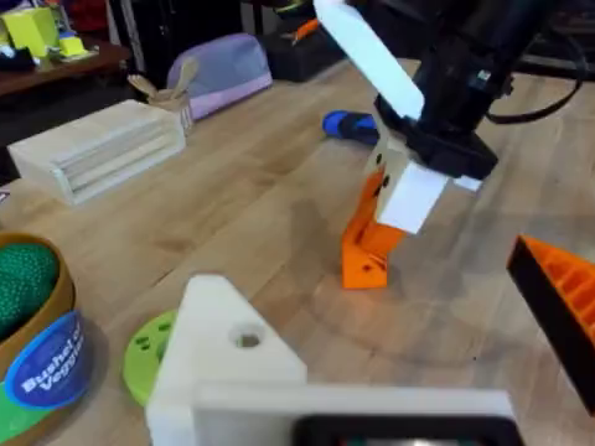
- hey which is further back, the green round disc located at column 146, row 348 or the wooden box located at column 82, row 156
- The farther one is the wooden box.
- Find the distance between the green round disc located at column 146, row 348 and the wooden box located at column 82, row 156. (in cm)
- Best guess: 31.1 cm.
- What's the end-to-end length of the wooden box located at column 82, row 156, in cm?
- 20.4 cm.
